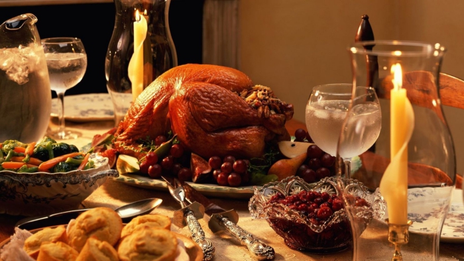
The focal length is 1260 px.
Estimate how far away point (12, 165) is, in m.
2.04
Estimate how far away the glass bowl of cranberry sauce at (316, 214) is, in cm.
190.8
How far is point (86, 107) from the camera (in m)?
2.82
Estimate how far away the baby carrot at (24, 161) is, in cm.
206.4
